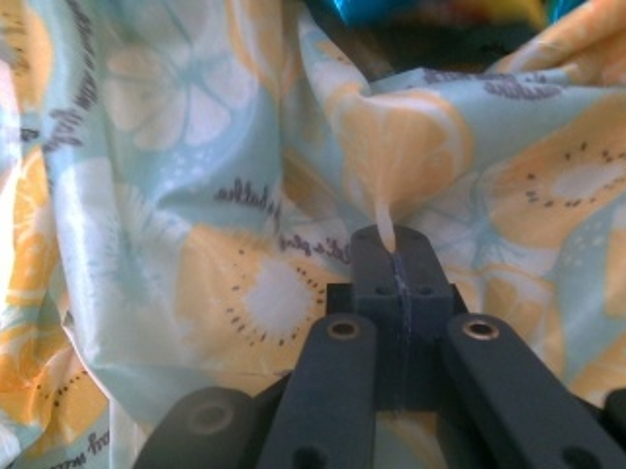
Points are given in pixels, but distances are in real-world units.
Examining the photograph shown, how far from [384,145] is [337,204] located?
0.03 metres

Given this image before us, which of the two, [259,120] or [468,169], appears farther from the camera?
[259,120]

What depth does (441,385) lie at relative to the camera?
0.245 feet

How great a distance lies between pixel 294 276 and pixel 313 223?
0.02m

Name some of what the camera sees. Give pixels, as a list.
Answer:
- blue packet [403, 2]

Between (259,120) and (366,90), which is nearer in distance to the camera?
(366,90)

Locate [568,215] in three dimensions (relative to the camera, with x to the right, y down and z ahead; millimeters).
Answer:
(59, -4, 93)

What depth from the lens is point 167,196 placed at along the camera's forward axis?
0.361 feet

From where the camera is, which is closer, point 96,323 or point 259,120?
point 96,323

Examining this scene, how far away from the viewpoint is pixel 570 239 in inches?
3.58

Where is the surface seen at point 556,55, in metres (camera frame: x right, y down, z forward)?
(0.055, -0.040, 0.090)

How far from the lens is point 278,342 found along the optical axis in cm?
9.1

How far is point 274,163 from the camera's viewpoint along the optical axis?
101 millimetres

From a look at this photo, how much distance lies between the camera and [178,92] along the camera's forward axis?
12.1 centimetres

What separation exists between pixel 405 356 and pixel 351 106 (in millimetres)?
53

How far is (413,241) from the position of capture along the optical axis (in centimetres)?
9.4

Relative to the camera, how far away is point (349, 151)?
0.10m
